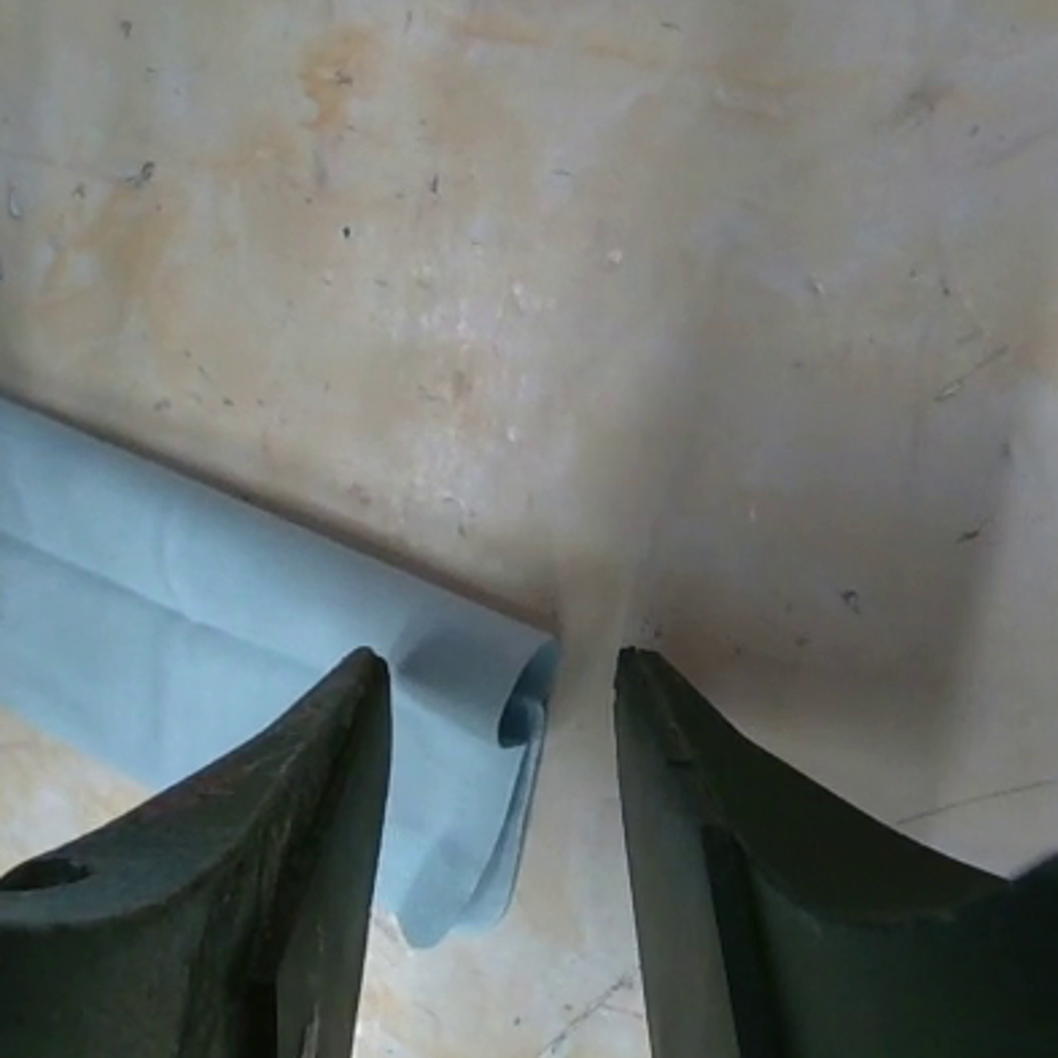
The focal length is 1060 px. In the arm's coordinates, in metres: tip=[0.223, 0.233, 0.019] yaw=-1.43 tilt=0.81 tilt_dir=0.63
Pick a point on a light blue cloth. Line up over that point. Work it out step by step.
Light blue cloth: at (144, 612)
Going straight down, the gripper lands at: (511, 667)
Gap right in the image ≈ -0.079 m
Gap up in the image ≈ -0.004 m
Image right, in the arm's axes = (cos(yaw), sin(yaw)) = (cos(-1.43), sin(-1.43)) = (0.140, -0.990)
Image up, in the arm's axes = (-sin(yaw), cos(yaw)) = (0.990, 0.140)
Move = gap right * image right + gap up * image up = -0.079 * (0.140, -0.990) + (-0.004) * (0.990, 0.140) = (-0.015, 0.078) m
Goal = tip + move = (0.223, 0.233) + (-0.015, 0.078) = (0.208, 0.311) m
Distance to move = sqrt((-0.015)^2 + 0.078^2) = 0.079 m
Lined up to begin with (within 0.02 m)? 0.079 >= 0.02, so no
